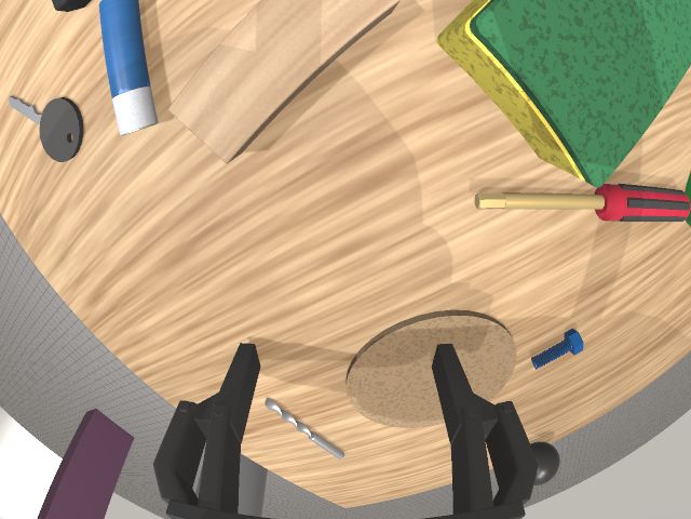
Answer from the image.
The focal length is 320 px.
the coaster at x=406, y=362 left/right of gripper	right
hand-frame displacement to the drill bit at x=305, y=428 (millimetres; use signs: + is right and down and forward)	[-25, +69, +2]
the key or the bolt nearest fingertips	bolt
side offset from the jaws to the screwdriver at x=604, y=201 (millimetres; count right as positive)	+103
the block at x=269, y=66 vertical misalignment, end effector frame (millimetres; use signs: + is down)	-118
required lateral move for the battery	left
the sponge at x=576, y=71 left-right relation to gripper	right
